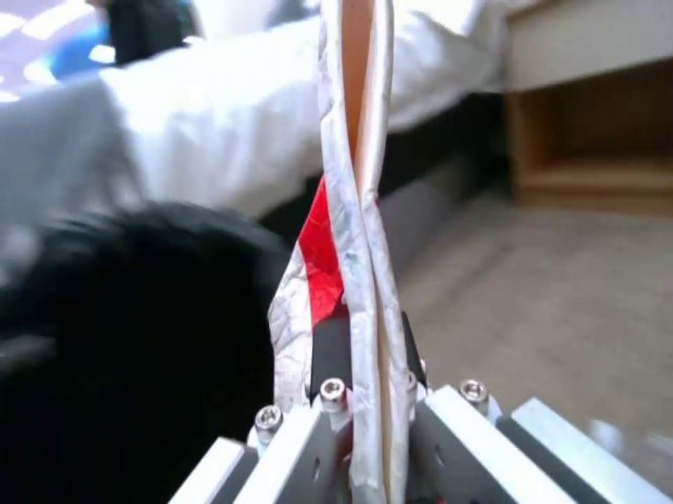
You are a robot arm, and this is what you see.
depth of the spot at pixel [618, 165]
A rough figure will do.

About 0.91 meters.

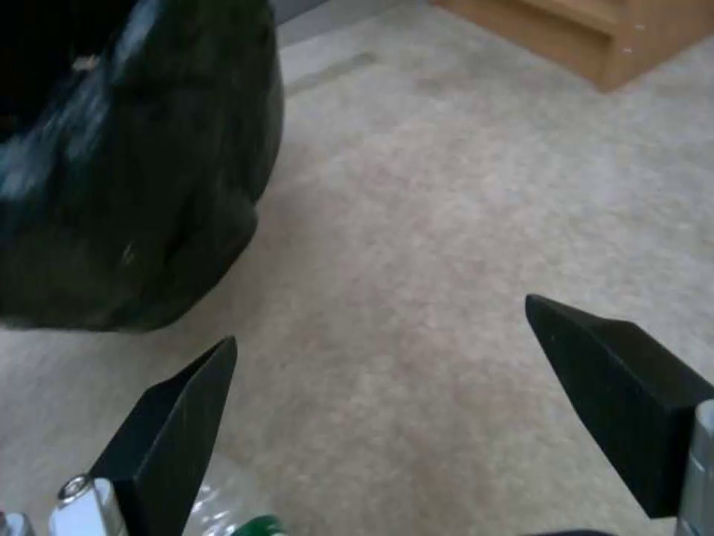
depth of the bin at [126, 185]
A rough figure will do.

About 0.17 meters.

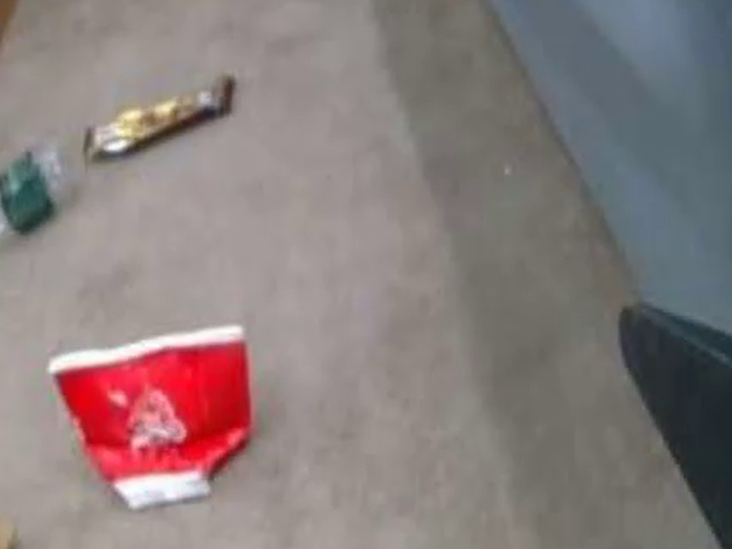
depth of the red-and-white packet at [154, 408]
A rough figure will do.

About 0.64 meters.

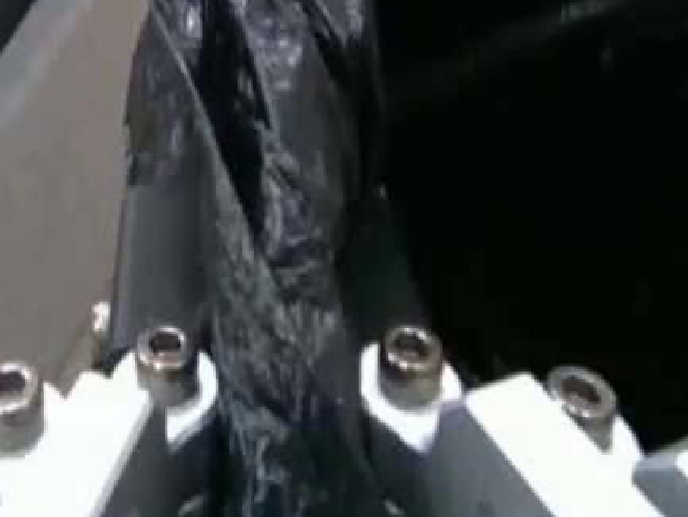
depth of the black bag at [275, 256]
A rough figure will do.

About 0.10 meters.

